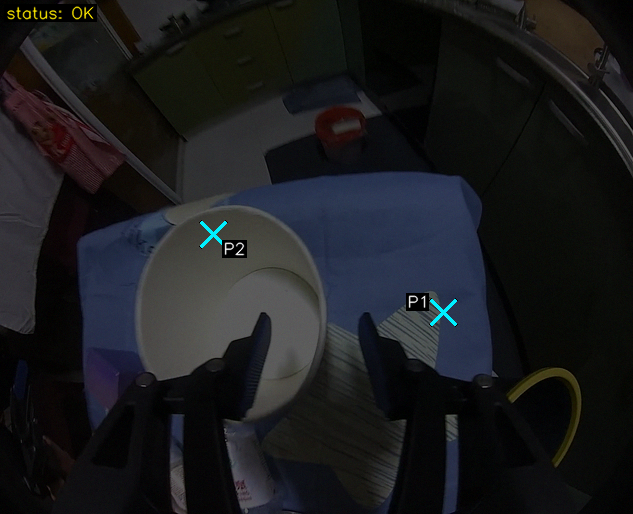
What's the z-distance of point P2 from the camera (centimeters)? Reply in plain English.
The depth is 16.3 cm.
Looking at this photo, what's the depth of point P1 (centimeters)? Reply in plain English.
Its depth is about 19.3 cm.
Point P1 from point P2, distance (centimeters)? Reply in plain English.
About 20.1 cm.
